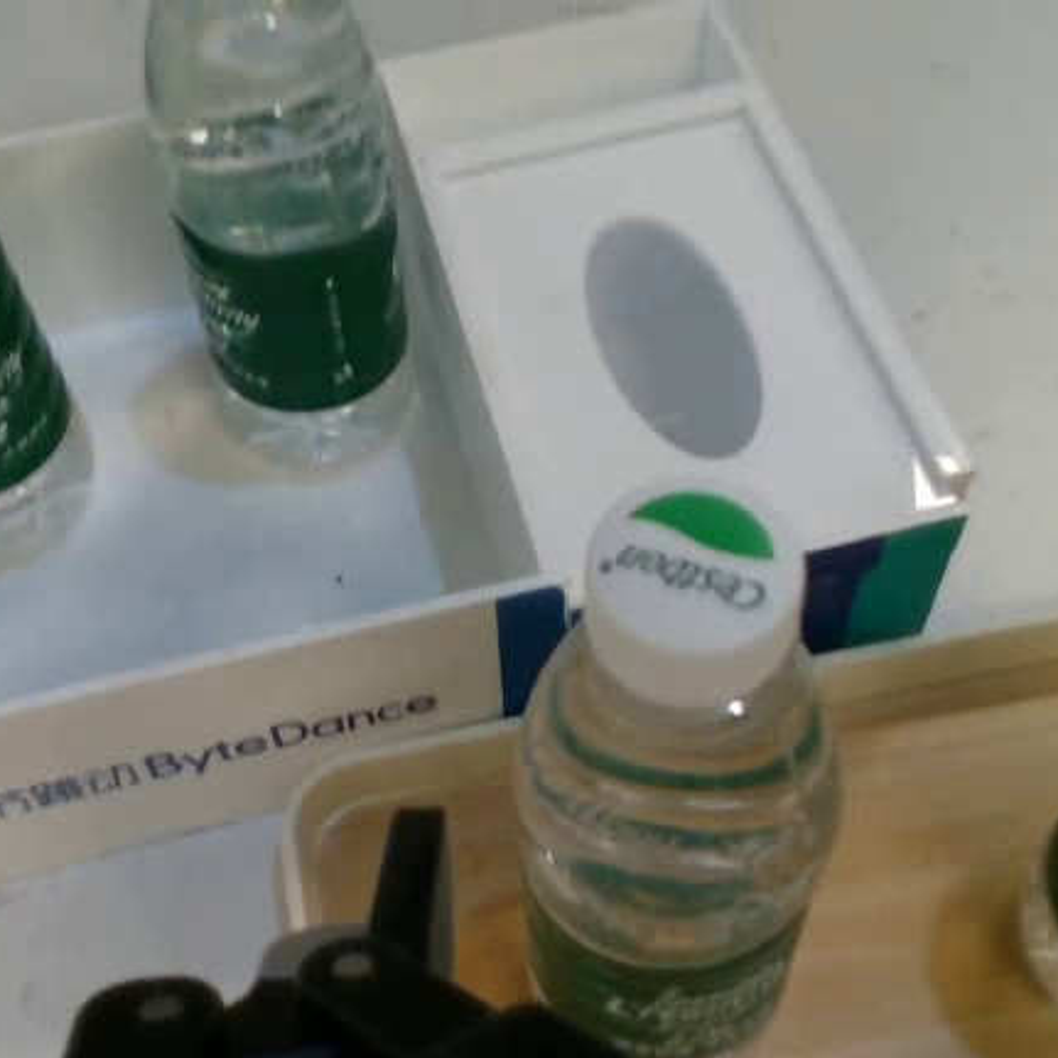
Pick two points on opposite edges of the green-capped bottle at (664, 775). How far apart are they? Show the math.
Physical span ≈ 5.5 cm
Opposite edges: (516, 788), (834, 761)
Apparent span = √((834 − 516)² + (788 − 761)²) = 319 px
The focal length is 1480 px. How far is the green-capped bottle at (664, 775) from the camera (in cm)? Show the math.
Distance from the camera = focal length × physical span / apparent span = 1480 × 5.5 / 319 = 25.5 cm
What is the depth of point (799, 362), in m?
0.384
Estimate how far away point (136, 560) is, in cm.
45.2
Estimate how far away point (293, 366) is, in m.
0.417
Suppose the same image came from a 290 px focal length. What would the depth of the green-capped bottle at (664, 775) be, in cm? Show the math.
Distance from the camera = focal length × physical span / apparent span = 290 × 5.5 / 319 = 5.0 cm
